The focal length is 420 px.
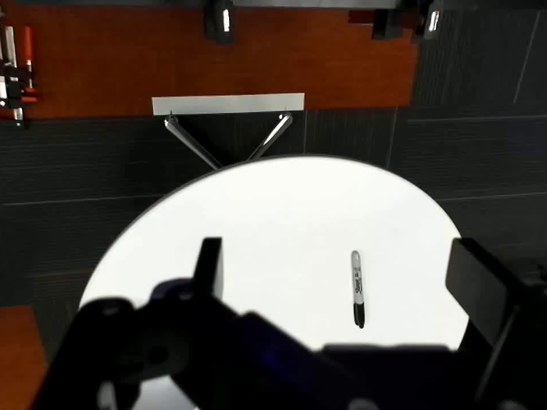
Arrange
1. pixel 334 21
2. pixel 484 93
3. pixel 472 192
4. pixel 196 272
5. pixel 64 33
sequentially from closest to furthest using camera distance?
pixel 196 272 → pixel 64 33 → pixel 334 21 → pixel 484 93 → pixel 472 192

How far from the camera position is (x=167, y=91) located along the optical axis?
1.114 meters

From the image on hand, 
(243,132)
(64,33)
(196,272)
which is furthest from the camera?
(243,132)

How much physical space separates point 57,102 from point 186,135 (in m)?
0.339

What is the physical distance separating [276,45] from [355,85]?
0.256 m

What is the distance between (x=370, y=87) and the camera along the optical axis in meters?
1.221

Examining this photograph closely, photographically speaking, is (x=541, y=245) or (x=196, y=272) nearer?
(x=196, y=272)

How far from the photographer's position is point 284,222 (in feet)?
1.783

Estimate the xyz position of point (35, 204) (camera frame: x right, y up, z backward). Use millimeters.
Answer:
(-685, 1, -1176)

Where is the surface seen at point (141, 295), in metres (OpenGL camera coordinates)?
(-0.174, -0.119, -0.544)

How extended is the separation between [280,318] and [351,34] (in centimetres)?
84.8

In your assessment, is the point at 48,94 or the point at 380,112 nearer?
the point at 48,94

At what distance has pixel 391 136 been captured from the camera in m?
1.342

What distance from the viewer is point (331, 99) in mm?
1214

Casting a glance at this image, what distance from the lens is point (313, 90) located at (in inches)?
46.92

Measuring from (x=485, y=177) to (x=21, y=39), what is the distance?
1468 millimetres

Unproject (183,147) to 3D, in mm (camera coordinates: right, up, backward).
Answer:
(-258, 164, -1184)

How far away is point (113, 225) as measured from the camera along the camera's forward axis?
4.078 feet

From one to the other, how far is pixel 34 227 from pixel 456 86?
134.4 cm

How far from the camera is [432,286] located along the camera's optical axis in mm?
645

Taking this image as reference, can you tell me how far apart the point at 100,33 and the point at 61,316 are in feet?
2.965

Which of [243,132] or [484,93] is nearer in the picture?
[243,132]

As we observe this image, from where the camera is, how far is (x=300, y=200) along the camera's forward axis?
0.535m
